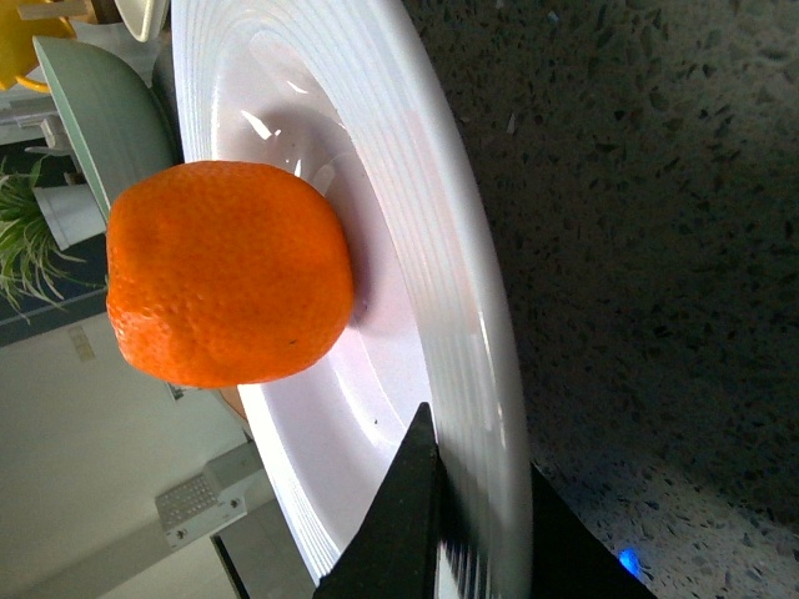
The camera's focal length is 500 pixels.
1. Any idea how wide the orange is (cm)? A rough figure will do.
6
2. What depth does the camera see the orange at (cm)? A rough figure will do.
12
